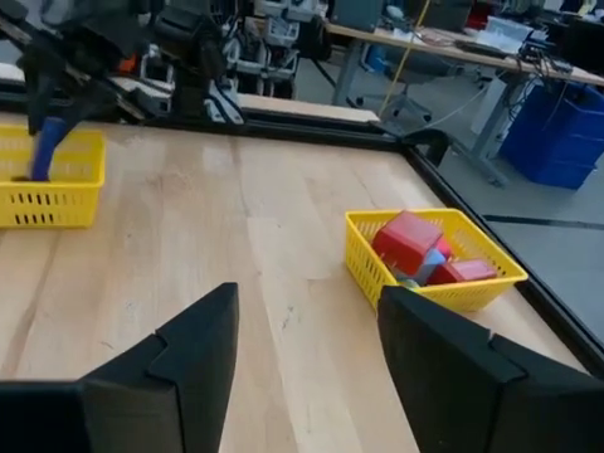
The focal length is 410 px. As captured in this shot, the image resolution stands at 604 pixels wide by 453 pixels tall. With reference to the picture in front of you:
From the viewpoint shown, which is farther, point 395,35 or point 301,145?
point 395,35

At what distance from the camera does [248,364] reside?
0.312 m

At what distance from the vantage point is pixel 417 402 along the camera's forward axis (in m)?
0.085

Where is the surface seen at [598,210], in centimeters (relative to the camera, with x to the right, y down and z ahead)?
(198.6, -10.5, 290.0)

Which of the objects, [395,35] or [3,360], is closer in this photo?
[3,360]

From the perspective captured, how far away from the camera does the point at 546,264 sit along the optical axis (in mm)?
2187

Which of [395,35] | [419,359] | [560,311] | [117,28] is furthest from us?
[395,35]

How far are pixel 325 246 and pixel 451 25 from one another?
2.971 meters

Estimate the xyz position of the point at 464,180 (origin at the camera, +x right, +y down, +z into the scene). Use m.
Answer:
(1.071, -0.304, 2.797)

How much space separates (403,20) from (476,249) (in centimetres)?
237.2

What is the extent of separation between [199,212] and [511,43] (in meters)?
2.745

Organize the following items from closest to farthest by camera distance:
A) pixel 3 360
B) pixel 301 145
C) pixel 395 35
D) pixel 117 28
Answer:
pixel 3 360 < pixel 117 28 < pixel 301 145 < pixel 395 35

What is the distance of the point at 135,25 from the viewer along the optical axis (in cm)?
36.2

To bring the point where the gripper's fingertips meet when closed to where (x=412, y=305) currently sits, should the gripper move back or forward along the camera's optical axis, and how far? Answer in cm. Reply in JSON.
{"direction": "back", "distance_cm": 1.9}

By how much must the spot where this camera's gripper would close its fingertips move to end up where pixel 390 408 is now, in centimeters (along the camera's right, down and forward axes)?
(6.5, 11.9, 20.5)

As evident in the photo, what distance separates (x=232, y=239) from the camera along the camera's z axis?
425mm

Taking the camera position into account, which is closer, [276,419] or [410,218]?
[276,419]

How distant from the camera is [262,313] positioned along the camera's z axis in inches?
14.02

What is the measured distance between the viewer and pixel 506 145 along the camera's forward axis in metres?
3.219

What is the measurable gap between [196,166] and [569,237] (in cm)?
260.9

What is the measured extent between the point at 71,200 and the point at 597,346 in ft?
1.685

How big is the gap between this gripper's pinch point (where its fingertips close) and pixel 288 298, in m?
0.273

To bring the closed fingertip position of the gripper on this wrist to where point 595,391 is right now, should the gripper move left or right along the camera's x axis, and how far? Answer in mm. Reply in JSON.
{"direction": "right", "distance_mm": 30}

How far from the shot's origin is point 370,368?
0.340 metres

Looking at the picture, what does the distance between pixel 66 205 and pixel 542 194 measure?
315.3cm

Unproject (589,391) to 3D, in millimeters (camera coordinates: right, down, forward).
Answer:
(31, 18, 47)

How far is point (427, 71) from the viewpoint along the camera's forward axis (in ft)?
9.489
